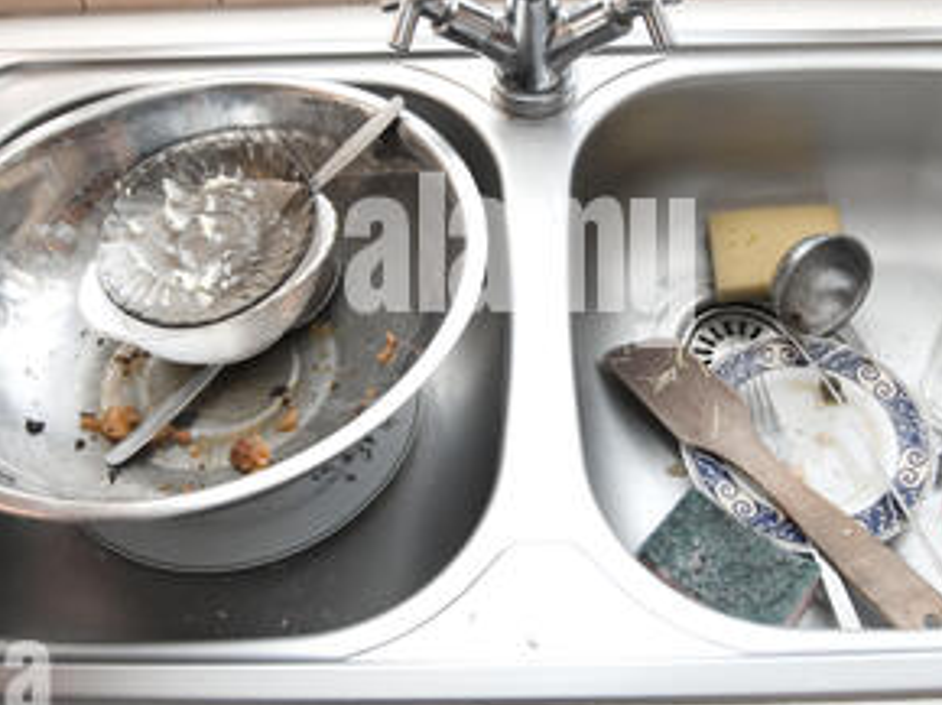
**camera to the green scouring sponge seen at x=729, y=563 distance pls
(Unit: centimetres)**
Its depth is about 74.9 cm.

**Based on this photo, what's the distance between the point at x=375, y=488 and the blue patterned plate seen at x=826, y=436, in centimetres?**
Somewhere around 26.4 cm.

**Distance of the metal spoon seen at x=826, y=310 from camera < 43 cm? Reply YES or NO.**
NO

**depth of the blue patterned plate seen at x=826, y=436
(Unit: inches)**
It's about 32.6 in away.

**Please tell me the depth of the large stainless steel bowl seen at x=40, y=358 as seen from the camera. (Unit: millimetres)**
The camera is 781 mm from the large stainless steel bowl seen at x=40, y=358.

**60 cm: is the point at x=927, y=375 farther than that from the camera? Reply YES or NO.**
YES

